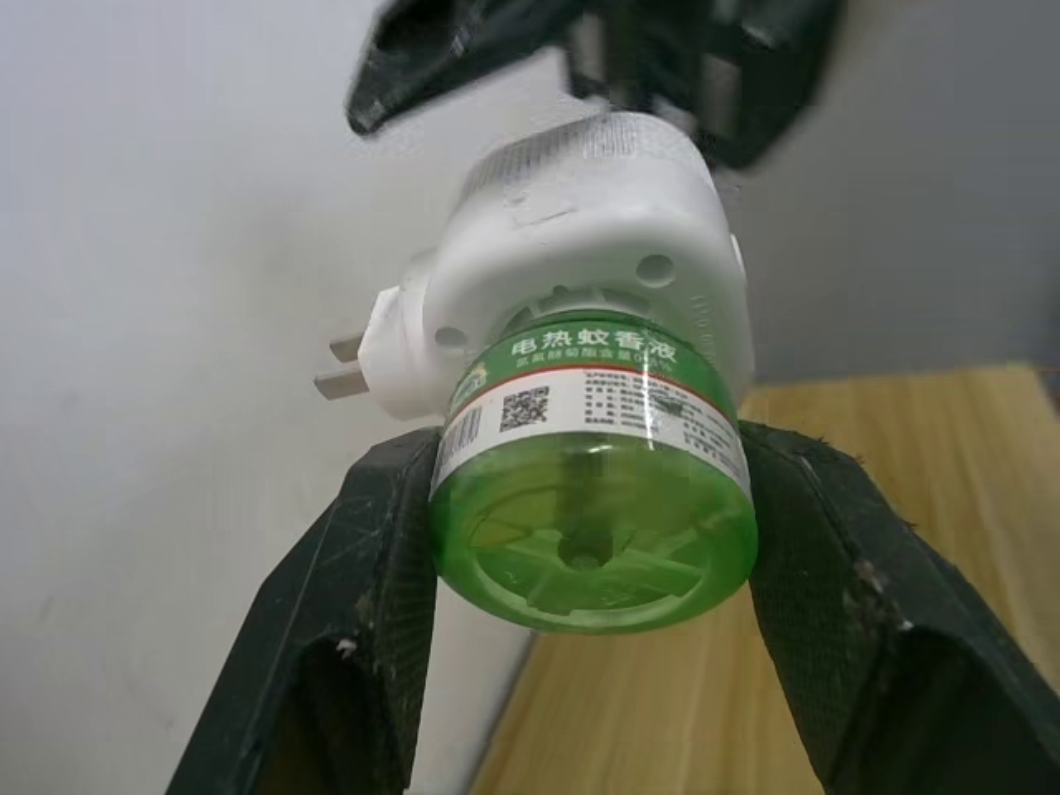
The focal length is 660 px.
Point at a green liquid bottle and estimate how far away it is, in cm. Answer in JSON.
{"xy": [590, 496], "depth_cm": 7.3}
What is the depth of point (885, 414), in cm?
48.9
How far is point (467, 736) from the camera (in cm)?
33.2
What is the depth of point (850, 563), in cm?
6.2
